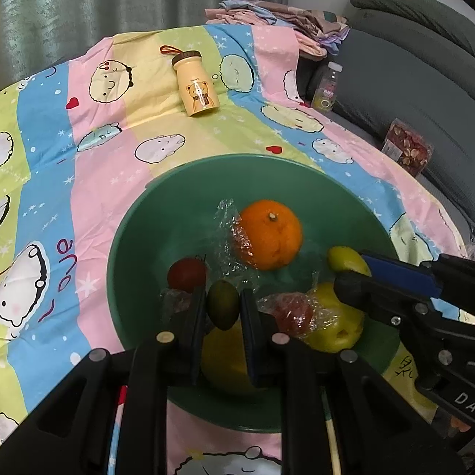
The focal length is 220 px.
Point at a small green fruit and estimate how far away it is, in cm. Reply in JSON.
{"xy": [223, 309], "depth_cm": 11.2}
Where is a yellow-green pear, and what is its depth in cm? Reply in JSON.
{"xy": [334, 322], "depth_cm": 13.4}
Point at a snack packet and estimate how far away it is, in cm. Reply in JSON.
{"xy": [406, 147], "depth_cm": 36.6}
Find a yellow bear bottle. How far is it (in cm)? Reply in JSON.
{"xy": [196, 85], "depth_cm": 35.5}
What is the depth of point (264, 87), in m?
0.50
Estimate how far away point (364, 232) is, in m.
0.17
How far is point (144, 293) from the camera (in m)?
0.15
